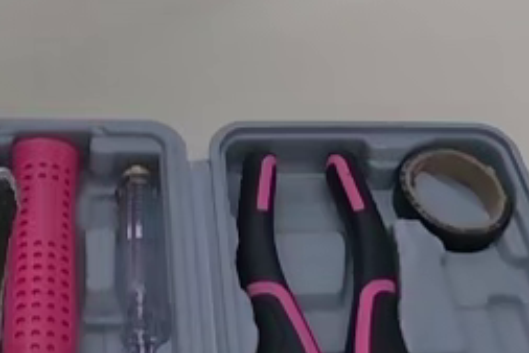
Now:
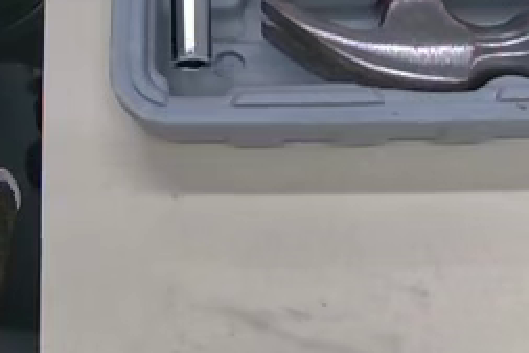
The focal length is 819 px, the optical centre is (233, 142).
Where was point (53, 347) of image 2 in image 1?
out of view
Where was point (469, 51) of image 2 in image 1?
out of view
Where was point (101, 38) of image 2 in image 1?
out of view
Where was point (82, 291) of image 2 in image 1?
out of view
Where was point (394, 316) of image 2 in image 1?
out of view
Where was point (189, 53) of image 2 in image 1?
out of view
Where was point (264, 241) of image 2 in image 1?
out of view
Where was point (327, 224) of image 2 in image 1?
out of view
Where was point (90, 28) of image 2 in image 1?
out of view
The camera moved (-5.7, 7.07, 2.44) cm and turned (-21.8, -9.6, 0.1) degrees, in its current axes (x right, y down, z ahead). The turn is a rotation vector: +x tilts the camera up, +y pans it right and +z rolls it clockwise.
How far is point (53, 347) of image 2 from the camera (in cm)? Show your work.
In image 1: out of view, so can't triangulate
Depth ≈ 18.9 cm
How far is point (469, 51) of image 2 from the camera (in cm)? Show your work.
In image 1: out of view, so can't triangulate
Depth ≈ 19.3 cm
